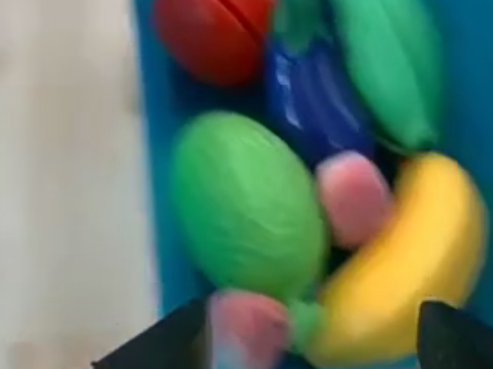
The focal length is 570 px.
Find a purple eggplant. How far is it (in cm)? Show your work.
Location: (317, 112)
Opposite edges: (276, 8), (333, 154)
Size in the image = sqrt((333 - 276)**2 + (154 - 8)**2) = 157 px
Physical size ~ 5.7 cm
Depth = focal length * physical size / size in the image = 570 * 5.7 / 157 = 20.7 cm
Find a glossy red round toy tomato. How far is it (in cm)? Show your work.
Location: (214, 0)
Opposite edges: (156, 1), (267, 24)
Size in the image = sqrt((267 - 156)**2 + (24 - 1)**2) = 113 px
Physical size ~ 4.4 cm
Depth = focal length * physical size / size in the image = 570 * 4.4 / 113 = 22.2 cm
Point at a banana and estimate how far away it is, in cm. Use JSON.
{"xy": [419, 263], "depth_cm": 18.6}
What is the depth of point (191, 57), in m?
0.221
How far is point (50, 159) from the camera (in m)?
0.237
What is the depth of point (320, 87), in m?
0.209
